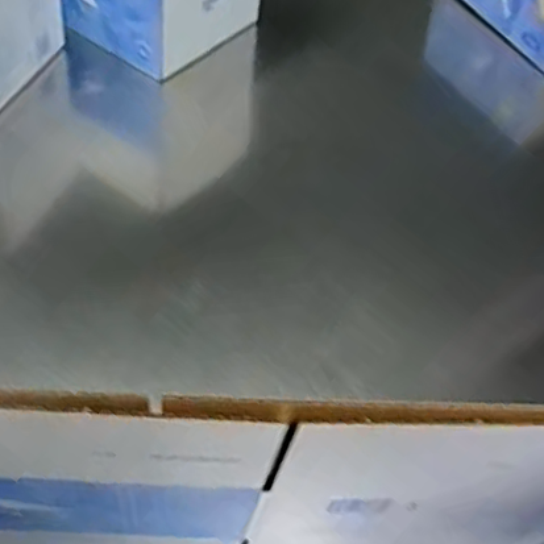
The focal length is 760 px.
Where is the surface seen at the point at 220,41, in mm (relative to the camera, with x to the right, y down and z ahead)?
(-73, -312, 1053)

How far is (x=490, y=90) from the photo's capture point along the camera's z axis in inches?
44.95

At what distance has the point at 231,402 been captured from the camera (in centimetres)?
28.1

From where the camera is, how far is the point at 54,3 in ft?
3.141

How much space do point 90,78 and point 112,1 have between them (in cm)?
13.4

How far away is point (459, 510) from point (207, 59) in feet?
2.600

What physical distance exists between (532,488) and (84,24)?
33.82 inches

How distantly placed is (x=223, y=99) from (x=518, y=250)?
0.833m

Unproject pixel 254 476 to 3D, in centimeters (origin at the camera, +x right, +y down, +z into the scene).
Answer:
(-0.8, 9.4, 34.2)

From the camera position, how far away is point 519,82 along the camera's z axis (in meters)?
1.107

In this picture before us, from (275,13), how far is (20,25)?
86.2 cm

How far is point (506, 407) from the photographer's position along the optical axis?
0.959 ft

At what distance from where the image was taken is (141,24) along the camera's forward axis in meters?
0.952

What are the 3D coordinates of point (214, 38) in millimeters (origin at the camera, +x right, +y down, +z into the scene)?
(-81, -311, 1036)

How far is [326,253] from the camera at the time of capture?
961 millimetres

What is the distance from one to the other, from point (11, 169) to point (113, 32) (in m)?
0.223

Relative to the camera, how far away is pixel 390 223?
95.8cm

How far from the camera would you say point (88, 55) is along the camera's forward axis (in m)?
1.043
